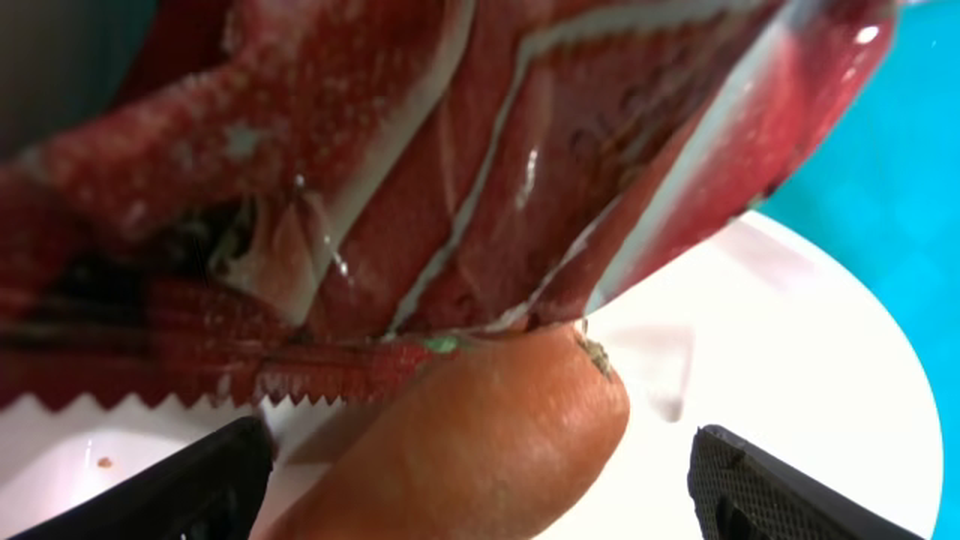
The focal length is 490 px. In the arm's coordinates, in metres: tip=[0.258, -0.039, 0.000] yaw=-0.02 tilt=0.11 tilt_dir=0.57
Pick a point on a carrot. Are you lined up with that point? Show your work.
Carrot: pixel (482, 456)
Going straight down, the gripper lands at: (476, 443)
Gap right in the image ≈ 0.000 m
Gap up in the image ≈ 0.013 m, after correcting for the viewing angle (in raw pixels, the point is below the landing spot)
Image right, in the arm's axes = (cos(yaw), sin(yaw)) = (cos(-0.02), sin(-0.02)) = (1.000, -0.020)
Image up, in the arm's axes = (-sin(yaw), cos(yaw)) = (0.020, 1.000)
Move = gap right × image right + gap up × image up = 0.000 × (1.000, -0.020) + 0.013 × (0.020, 1.000) = (0.000, 0.013) m
New position = tip + move = (0.258, -0.039) + (0.000, 0.013) = (0.258, -0.026) m
Distance to move = √(0.000² + 0.013²) = 0.013 m
Lined up (within 0.02 m)? 0.013 < 0.02, so yes
